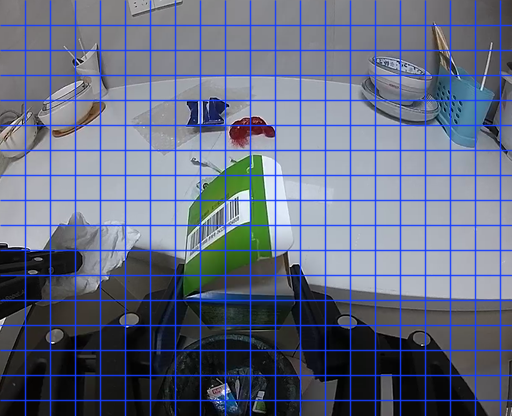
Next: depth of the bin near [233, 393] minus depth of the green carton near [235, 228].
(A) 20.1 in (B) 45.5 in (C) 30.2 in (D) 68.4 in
A
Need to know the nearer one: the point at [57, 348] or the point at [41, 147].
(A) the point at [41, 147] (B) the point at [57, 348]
B
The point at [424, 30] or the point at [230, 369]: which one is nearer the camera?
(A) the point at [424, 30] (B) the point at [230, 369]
A
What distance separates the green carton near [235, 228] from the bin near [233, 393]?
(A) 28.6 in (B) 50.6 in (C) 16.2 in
A
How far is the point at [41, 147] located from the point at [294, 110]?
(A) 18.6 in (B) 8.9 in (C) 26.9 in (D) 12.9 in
C
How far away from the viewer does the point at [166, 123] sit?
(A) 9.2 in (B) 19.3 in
B
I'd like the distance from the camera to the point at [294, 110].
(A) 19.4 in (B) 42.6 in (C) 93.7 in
A
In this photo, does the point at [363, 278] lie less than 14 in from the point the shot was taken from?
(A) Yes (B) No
A
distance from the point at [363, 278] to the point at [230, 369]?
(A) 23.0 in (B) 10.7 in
A
